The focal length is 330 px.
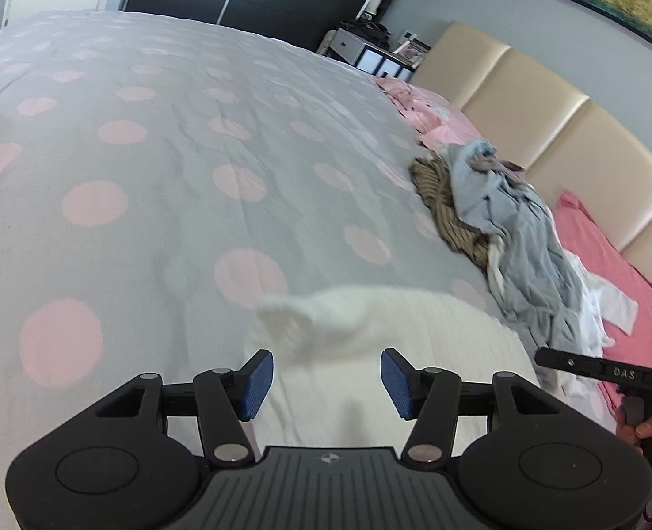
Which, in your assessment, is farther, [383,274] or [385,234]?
[385,234]

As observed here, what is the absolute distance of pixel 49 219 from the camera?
0.712 feet

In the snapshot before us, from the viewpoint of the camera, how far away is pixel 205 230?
299mm

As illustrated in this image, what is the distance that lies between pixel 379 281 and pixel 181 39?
875 millimetres

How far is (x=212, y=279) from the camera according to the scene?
26.7 centimetres

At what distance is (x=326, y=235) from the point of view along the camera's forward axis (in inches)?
14.94

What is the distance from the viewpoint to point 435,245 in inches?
19.48

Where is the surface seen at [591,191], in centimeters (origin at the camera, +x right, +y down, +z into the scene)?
(83.2, -24.2, 77.9)

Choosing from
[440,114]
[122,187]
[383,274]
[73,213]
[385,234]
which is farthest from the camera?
[440,114]

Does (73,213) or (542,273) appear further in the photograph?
(542,273)

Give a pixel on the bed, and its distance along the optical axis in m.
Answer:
(150,169), 0.319 m

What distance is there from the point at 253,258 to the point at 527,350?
371 millimetres

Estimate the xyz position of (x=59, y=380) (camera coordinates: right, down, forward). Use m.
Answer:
(-0.171, 0.072, 0.152)

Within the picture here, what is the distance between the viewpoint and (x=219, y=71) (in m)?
0.614

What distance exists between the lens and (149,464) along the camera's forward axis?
50 mm

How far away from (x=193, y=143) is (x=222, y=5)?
1.935 metres

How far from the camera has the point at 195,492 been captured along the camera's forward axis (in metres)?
0.046

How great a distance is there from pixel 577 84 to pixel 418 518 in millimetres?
1420
